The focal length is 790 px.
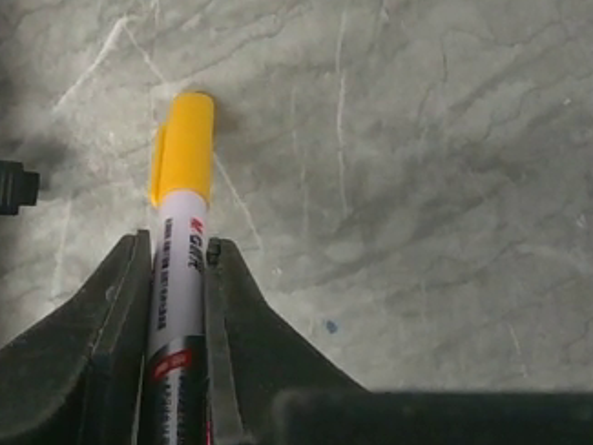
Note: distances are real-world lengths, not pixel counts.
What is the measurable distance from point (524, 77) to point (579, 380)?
2.93 inches

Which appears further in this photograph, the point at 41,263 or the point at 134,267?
the point at 41,263

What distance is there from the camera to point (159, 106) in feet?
0.658

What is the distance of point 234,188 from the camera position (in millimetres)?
202

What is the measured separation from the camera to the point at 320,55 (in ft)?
0.642

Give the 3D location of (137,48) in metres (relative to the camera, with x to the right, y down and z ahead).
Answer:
(-0.041, -0.045, 0.199)

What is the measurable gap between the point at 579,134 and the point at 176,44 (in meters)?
0.100

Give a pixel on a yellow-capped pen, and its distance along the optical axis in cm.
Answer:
(181, 150), 17.3 cm

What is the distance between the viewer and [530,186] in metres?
0.197

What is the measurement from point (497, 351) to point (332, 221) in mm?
51

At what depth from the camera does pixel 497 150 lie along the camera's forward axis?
19.6cm

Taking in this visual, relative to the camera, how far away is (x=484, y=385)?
0.672 ft

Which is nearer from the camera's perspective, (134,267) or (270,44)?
(134,267)

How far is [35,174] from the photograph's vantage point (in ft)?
0.641

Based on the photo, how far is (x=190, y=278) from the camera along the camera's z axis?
13.6cm

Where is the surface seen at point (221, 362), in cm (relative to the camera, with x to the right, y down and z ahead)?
(-0.8, 1.5, 8.7)

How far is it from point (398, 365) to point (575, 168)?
0.064m

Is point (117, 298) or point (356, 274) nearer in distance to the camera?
point (117, 298)
